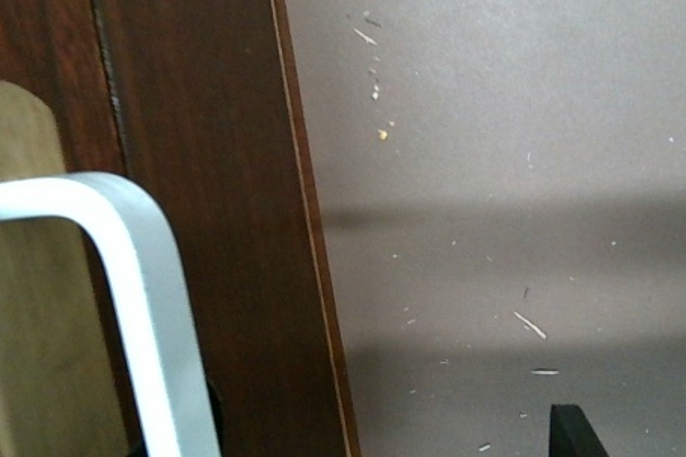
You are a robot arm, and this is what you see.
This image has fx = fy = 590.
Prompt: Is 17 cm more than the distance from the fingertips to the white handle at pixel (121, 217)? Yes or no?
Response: yes

